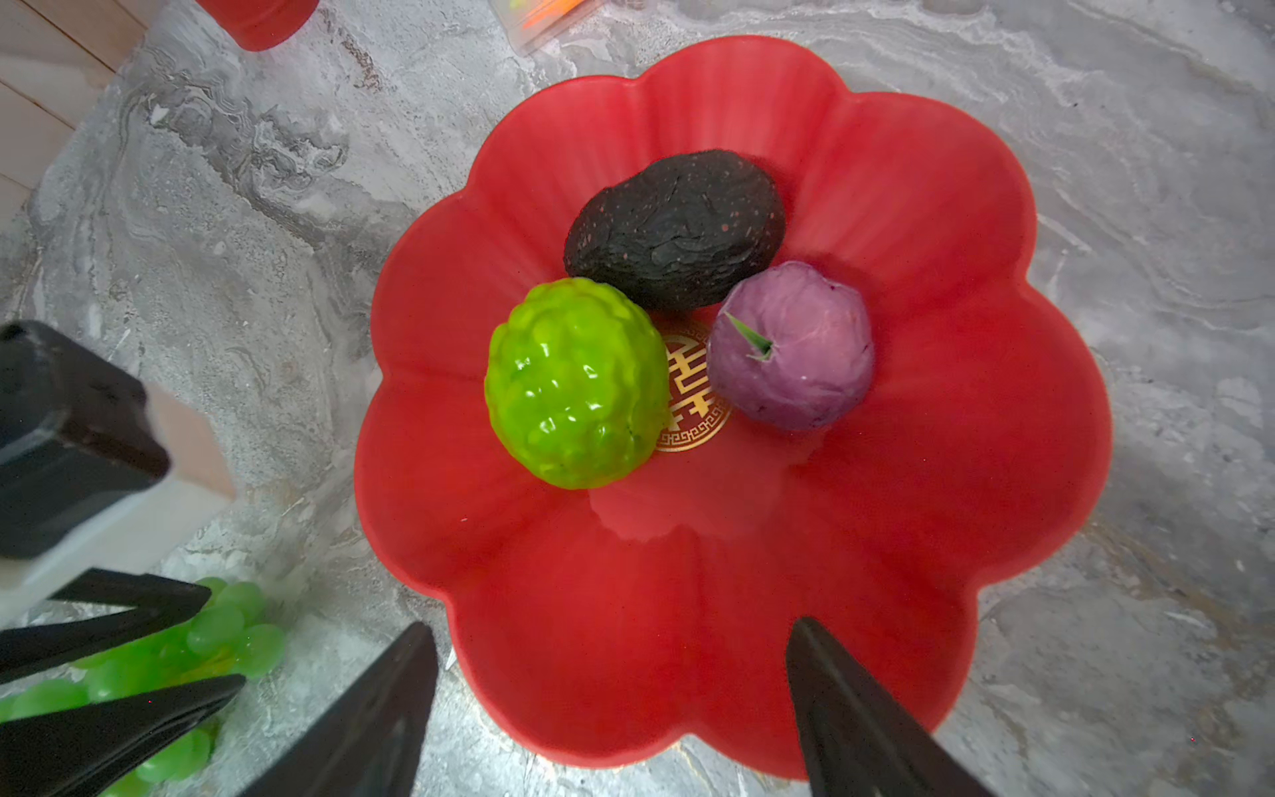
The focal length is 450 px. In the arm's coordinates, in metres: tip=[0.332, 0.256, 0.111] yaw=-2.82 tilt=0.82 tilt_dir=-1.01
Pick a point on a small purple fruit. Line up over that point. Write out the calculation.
Small purple fruit: pixel (790, 341)
Where the gripper would land: (665, 609)
Gap right in the image ≈ 0.048 m
Gap up in the image ≈ 0.080 m
Image right, in the arm's axes = (cos(yaw), sin(yaw)) = (cos(-2.82), sin(-2.82)) = (-0.949, -0.316)
Image up, in the arm's axes = (-sin(yaw), cos(yaw)) = (0.316, -0.949)
Move = gap right × image right + gap up × image up = 0.048 × (-0.949, -0.316) + 0.080 × (0.316, -0.949) = (-0.020, -0.091) m
Target = tip + move = (0.332, 0.256) + (-0.020, -0.091) = (0.312, 0.165) m
Distance to move = √((-0.020)² + (-0.091)²) = 0.093 m
Lined up before the move (within 0.02 m)? 0.093 ≥ 0.02, so no
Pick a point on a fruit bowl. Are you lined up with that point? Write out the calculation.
Fruit bowl: pixel (626, 596)
Where the gripper would land: (665, 609)
Gap right in the image ≈ -0.015 m
Gap up in the image ≈ 0.004 m
Image right, in the arm's axes = (cos(yaw), sin(yaw)) = (cos(-2.82), sin(-2.82)) = (-0.949, -0.316)
Image up, in the arm's axes = (-sin(yaw), cos(yaw)) = (0.316, -0.949)
Move = gap right × image right + gap up × image up = -0.015 × (-0.949, -0.316) + 0.004 × (0.316, -0.949) = (0.015, 0.001) m
Target = tip + move = (0.332, 0.256) + (0.015, 0.001) = (0.347, 0.257) m
Distance to move = √(0.015² + 0.001²) = 0.015 m
Lined up (within 0.02 m)? 0.015 < 0.02, so yes
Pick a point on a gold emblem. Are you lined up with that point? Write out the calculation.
Gold emblem: pixel (697, 408)
Where the gripper would land: (665, 609)
Gap right in the image ≈ 0.014 m
Gap up in the image ≈ 0.077 m
Image right, in the arm's axes = (cos(yaw), sin(yaw)) = (cos(-2.82), sin(-2.82)) = (-0.949, -0.316)
Image up, in the arm's axes = (-sin(yaw), cos(yaw)) = (0.316, -0.949)
Move = gap right × image right + gap up × image up = 0.014 × (-0.949, -0.316) + 0.077 × (0.316, -0.949) = (0.011, -0.077) m
Target = tip + move = (0.332, 0.256) + (0.011, -0.077) = (0.343, 0.179) m
Distance to move = √(0.011² + (-0.077)²) = 0.078 m
Lined up (within 0.02 m)? 0.078 ≥ 0.02, so no
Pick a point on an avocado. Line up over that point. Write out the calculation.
Avocado: pixel (675, 234)
Where the gripper would land: (665, 609)
Gap right in the image ≈ 0.012 m
Gap up in the image ≈ 0.127 m
Image right, in the arm's axes = (cos(yaw), sin(yaw)) = (cos(-2.82), sin(-2.82)) = (-0.949, -0.316)
Image up, in the arm's axes = (-sin(yaw), cos(yaw)) = (0.316, -0.949)
Move = gap right × image right + gap up × image up = 0.012 × (-0.949, -0.316) + 0.127 × (0.316, -0.949) = (0.029, -0.124) m
Target = tip + move = (0.332, 0.256) + (0.029, -0.124) = (0.361, 0.132) m
Distance to move = √(0.029² + (-0.124)²) = 0.127 m
Lined up before the move (within 0.02 m)? 0.127 ≥ 0.02, so no
